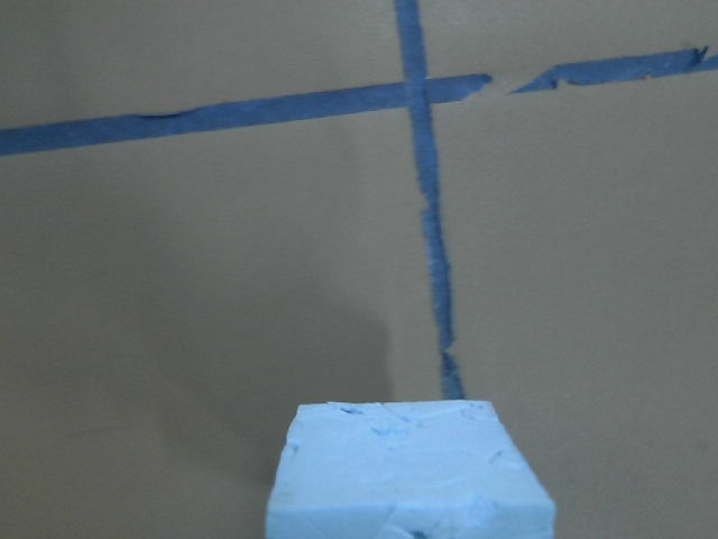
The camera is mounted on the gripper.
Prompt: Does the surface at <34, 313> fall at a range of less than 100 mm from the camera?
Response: No.

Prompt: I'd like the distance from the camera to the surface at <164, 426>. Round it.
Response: Around 21 cm.

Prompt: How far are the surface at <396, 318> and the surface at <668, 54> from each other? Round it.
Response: Around 16 cm, point to point.

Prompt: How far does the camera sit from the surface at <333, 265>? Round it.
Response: Looks like 21 cm.

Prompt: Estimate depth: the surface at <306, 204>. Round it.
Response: Roughly 21 cm from the viewpoint.

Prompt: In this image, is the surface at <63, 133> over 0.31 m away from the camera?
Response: No.

